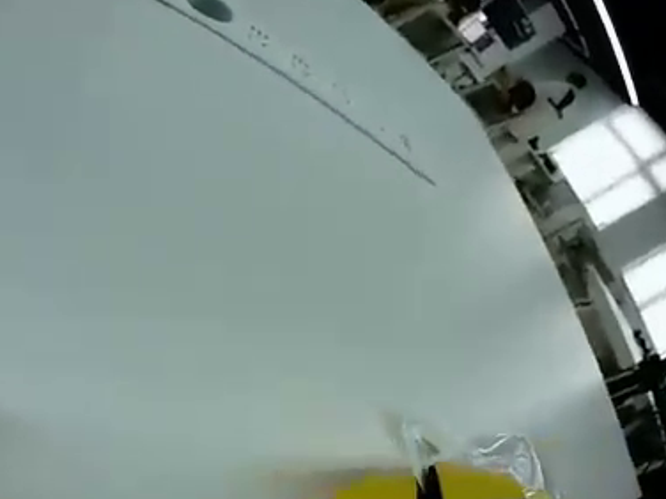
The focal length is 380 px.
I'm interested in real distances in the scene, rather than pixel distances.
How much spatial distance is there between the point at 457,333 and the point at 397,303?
0.06 metres

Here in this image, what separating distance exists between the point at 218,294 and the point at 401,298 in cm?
10.7

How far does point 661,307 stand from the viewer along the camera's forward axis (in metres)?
3.08

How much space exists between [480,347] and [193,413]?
19.6cm

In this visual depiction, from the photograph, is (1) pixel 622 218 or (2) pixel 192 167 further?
(1) pixel 622 218

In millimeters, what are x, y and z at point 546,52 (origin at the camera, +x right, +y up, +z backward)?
(3534, 3748, -5319)

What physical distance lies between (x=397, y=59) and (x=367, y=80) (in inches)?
9.83

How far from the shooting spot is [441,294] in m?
0.23

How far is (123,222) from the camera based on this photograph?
4.33 inches

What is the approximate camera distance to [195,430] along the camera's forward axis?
0.300 ft

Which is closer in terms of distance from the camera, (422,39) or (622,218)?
(422,39)

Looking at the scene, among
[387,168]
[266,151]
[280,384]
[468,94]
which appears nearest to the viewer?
[280,384]

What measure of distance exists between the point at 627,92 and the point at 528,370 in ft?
19.39

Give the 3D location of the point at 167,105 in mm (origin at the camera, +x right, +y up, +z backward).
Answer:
(-78, 65, -150)

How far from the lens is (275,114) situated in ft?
0.69

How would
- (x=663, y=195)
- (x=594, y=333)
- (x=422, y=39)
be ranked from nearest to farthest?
(x=594, y=333)
(x=422, y=39)
(x=663, y=195)

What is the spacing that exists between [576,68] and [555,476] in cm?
680.2

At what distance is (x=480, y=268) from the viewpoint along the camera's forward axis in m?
0.31

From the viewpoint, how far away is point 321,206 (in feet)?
0.63

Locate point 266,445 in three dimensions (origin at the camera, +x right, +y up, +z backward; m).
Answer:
(-0.023, -0.057, -0.102)

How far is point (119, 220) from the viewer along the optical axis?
110 mm

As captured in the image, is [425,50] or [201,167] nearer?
[201,167]

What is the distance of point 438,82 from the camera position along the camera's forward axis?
0.77m
